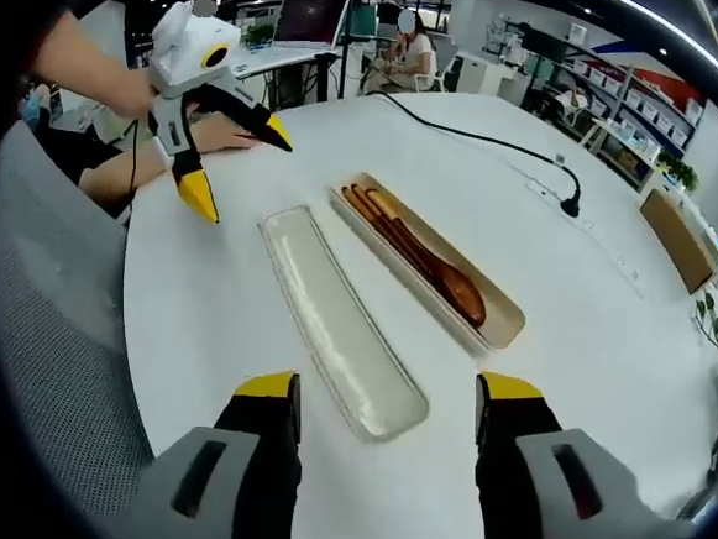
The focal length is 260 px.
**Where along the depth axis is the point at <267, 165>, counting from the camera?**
Approximately 34.0 centimetres

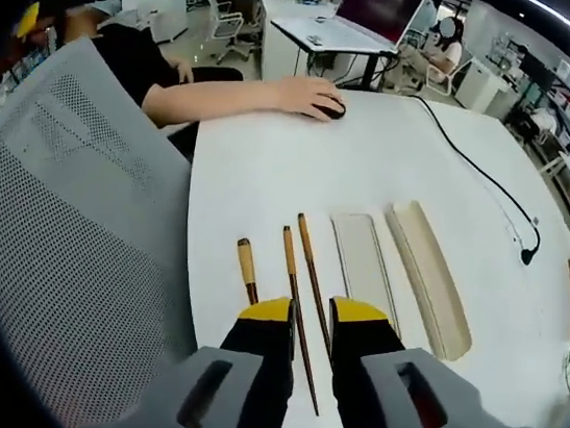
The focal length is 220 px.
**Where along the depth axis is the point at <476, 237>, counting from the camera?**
Approximately 27.2 centimetres

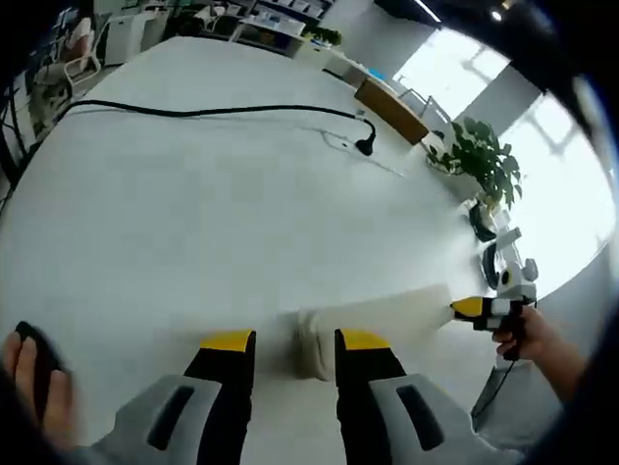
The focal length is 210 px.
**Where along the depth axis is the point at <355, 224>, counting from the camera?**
Approximately 25.2 centimetres

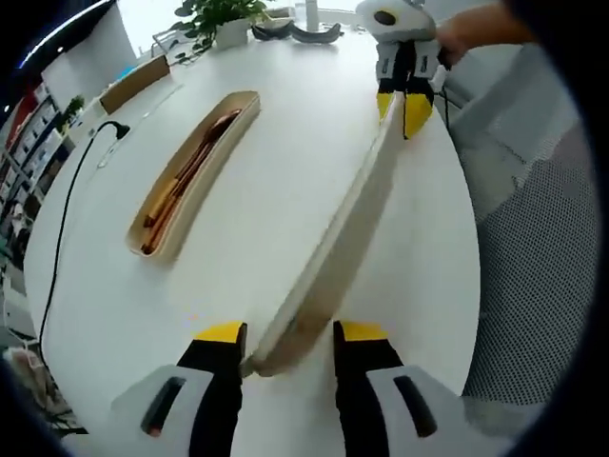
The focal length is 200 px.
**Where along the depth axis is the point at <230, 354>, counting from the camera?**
Approximately 7.3 centimetres

